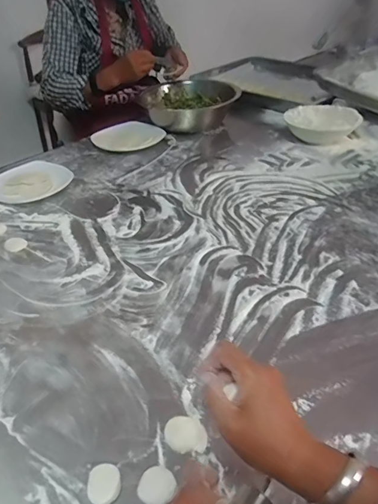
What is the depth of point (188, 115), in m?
1.19
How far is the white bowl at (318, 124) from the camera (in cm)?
106.6
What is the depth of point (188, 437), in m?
0.45
